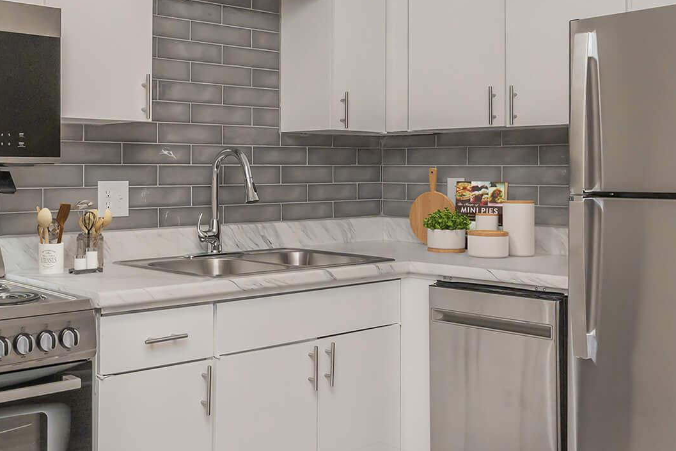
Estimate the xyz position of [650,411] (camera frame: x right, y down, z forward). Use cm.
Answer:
(76, 46, 221)

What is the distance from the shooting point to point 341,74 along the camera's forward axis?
327 cm

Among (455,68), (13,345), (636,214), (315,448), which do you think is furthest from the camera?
(455,68)

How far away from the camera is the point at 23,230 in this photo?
103 inches

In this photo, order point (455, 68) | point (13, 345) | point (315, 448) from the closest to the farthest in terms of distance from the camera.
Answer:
point (13, 345), point (315, 448), point (455, 68)

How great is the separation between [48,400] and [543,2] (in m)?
2.11

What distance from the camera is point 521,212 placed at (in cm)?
309

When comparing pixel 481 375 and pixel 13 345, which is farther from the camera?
pixel 481 375

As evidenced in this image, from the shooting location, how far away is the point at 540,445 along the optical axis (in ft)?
8.60

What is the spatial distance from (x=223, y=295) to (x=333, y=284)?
46 centimetres

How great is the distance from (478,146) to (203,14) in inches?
48.7

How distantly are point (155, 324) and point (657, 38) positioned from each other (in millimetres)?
1453

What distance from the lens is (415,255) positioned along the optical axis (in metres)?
3.17

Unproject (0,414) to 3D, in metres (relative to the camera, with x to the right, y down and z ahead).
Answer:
(-0.76, 0.43, 1.84)

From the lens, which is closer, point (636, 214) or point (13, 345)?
point (13, 345)

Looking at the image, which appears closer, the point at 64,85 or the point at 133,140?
the point at 64,85

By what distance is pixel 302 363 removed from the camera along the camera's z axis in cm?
265

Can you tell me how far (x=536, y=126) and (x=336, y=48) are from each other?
31.2 inches

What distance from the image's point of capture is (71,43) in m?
2.44

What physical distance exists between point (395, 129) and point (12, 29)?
1705 millimetres

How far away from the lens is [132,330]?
2192 mm

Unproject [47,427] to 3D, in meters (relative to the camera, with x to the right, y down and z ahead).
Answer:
(-0.68, 0.47, 1.93)

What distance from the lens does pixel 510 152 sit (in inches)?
136
